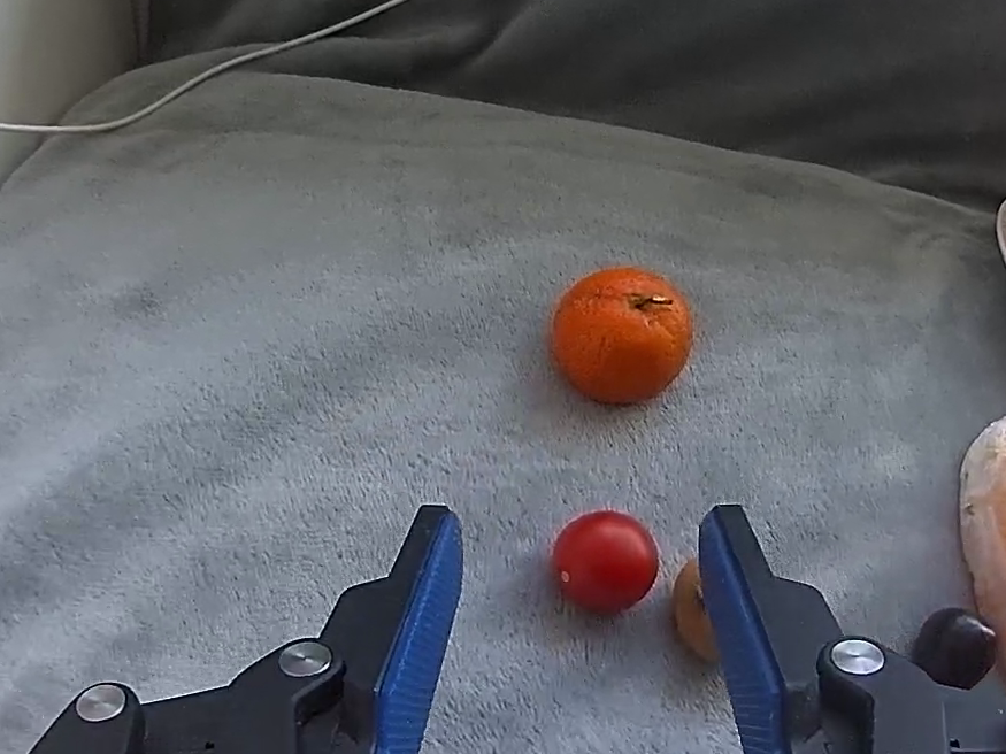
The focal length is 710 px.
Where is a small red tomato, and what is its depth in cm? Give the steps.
Pixel: (605, 562)
Edges: (555, 580), (655, 545)
Apparent span = sqrt((655 - 555)^2 + (580 - 545)^2) = 106 px
Real span ≈ 2.5 cm
Distance from the camera = focal length * real span / apparent span = 710 * 2.5 / 106 = 16.7 cm
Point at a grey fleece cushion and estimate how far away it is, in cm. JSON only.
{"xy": [160, 384], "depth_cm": 17.4}
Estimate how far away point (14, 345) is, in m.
0.167
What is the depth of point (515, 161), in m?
0.270
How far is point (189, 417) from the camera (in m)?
0.171
